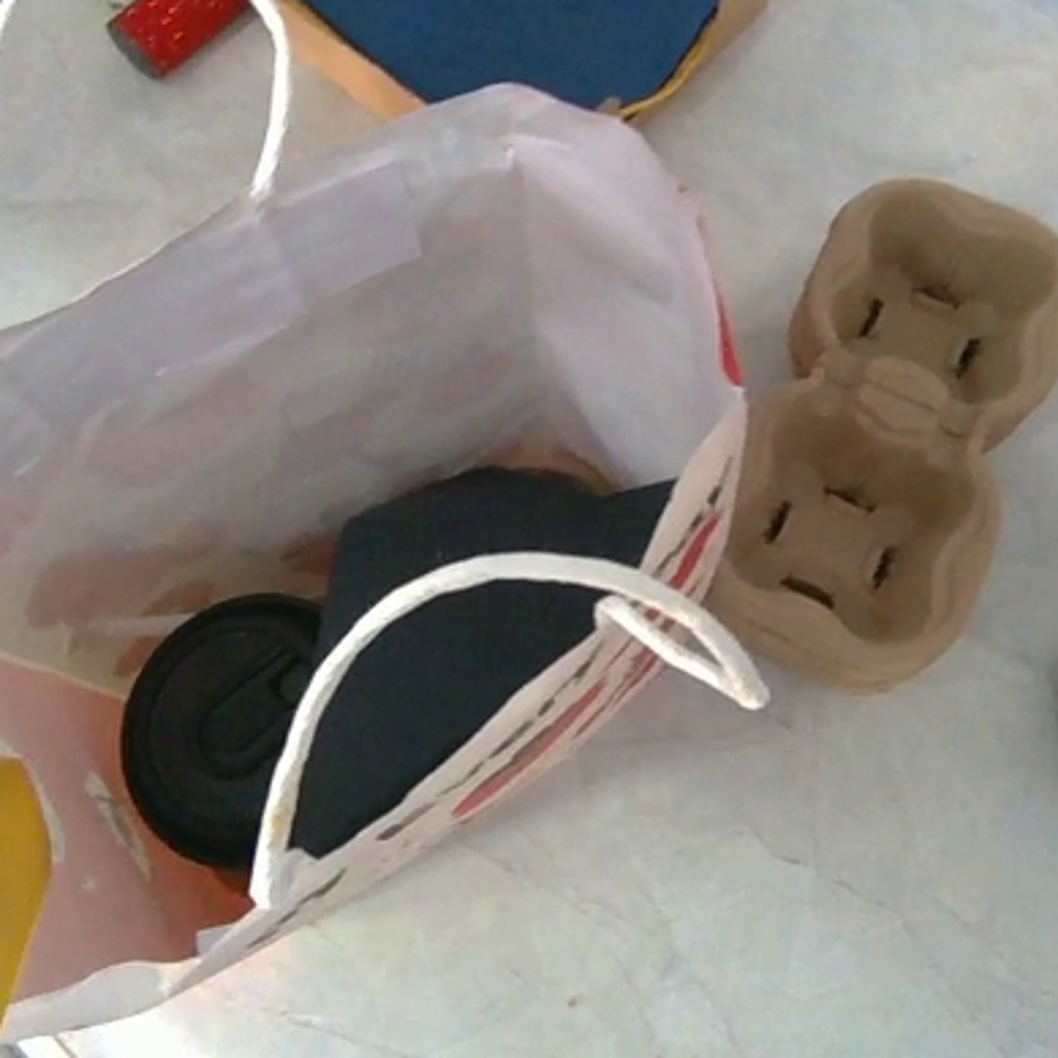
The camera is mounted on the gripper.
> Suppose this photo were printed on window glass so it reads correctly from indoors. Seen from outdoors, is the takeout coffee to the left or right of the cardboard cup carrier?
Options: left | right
right
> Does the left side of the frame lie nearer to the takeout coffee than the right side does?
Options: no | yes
yes
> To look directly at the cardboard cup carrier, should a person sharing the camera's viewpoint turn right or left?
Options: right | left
right
